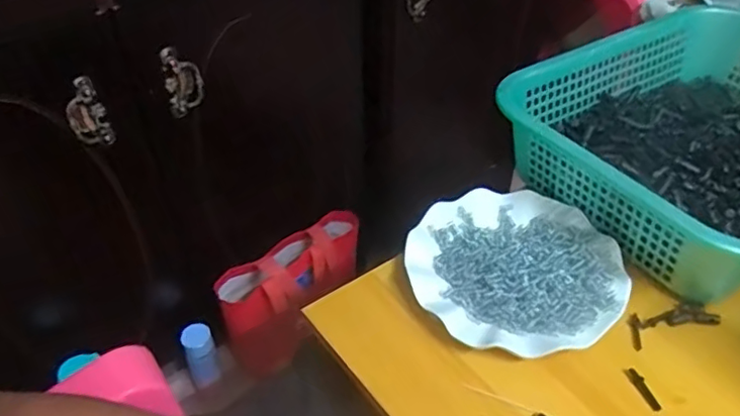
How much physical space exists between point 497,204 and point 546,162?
0.198ft

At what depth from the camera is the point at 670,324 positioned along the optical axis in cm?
50.2

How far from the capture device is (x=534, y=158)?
1.920ft

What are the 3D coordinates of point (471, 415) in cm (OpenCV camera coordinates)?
(7.4, 15.1, 44.5)

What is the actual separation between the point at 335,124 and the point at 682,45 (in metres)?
0.478

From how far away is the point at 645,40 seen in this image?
0.694 meters

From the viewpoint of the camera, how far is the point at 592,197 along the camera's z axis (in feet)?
1.812

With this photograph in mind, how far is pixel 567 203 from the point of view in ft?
1.918

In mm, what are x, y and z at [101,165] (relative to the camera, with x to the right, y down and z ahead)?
(-328, -52, 744)

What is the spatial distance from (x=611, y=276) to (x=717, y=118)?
25.8 centimetres

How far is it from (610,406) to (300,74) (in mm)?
572

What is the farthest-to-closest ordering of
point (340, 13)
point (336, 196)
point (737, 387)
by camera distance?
point (336, 196)
point (340, 13)
point (737, 387)

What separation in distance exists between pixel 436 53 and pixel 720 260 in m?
0.569

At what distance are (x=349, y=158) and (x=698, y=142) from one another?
0.532 m

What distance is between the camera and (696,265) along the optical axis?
49.2 cm

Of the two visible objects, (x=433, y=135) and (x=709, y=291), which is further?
(x=433, y=135)

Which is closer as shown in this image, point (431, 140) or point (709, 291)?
point (709, 291)

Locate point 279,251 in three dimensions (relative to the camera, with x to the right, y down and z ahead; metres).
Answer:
(-0.143, 0.069, 0.964)

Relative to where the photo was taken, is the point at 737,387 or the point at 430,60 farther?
the point at 430,60

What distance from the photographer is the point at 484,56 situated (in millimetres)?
1008

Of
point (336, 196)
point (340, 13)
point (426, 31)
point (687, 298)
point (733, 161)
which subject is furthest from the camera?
point (336, 196)

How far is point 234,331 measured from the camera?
912mm

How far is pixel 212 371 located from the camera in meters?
0.942
